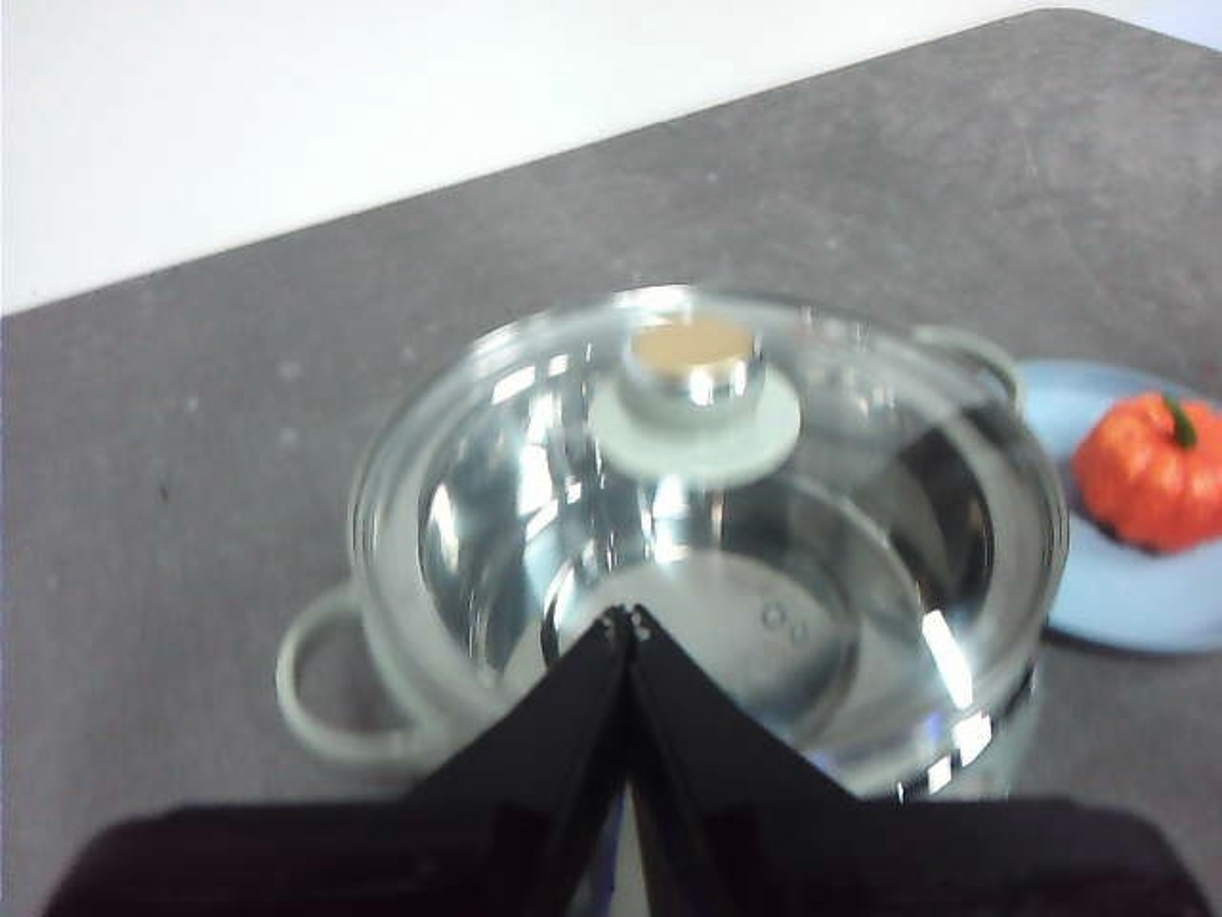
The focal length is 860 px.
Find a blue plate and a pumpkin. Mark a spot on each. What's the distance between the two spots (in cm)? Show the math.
Blue plate: at (1127, 597), depth ≈ 42.1 cm
Pumpkin: at (1148, 467), depth ≈ 41.9 cm
Offset across the image ≈ 6.3 cm
Depth offset = 42.1 - 41.9 = 0.2 cm
Distance = √(offset across the image² + depth offset²) = √(6.3² + 0.2²) = 6.3 cm
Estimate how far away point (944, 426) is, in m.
0.34
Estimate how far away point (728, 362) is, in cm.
26.5
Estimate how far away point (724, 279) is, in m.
0.65
